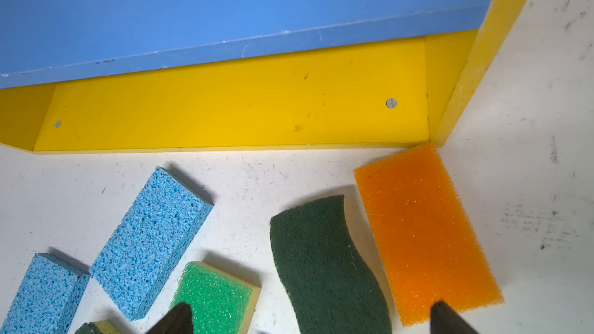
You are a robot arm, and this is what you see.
Input: A horizontal scan of the image sees the orange sponge at pixel (x=423, y=232) before the dark-green sponge at pixel (x=327, y=283). At which edge, left or right, does the scan finish?
Output: left
Input: A tray lid slides in from the camera's right side. Which is hidden first: the dark-green sponge at pixel (x=327, y=283) or the orange sponge at pixel (x=423, y=232)?
Output: the orange sponge
